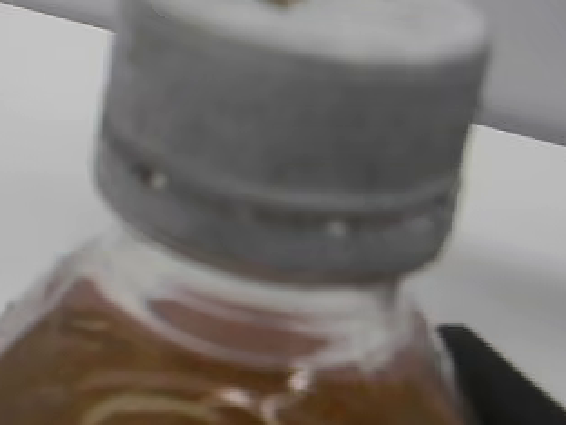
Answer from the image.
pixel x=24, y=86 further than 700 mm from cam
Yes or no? no
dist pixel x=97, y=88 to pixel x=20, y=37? 101 mm
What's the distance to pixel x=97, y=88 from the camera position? 567 mm
